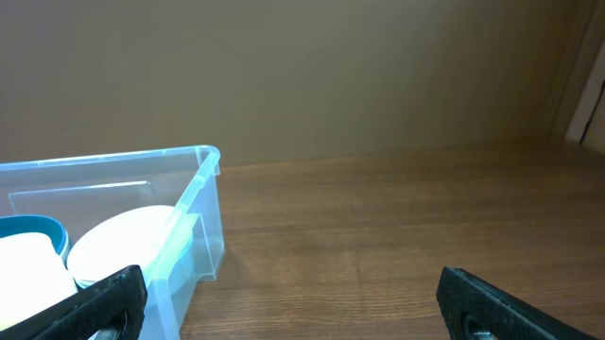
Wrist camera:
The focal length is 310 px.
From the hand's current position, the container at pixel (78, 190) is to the left.
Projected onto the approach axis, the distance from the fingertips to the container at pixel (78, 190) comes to 269 millimetres.
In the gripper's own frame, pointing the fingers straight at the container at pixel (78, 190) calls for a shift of 285 millimetres to the left and 115 millimetres down.
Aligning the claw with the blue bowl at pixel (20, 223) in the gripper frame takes 343 millimetres to the left and 144 millimetres down.
